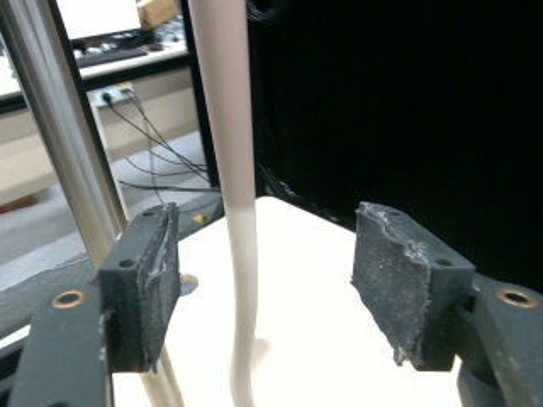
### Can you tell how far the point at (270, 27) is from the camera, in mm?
Around 1258 millimeters.

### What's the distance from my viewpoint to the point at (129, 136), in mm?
Looks like 1632 millimeters.

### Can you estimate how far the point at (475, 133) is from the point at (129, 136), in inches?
About 52.9 inches apart.

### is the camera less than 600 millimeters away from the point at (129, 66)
no

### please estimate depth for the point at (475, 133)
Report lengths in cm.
The point at (475, 133) sits about 92.9 centimeters away.

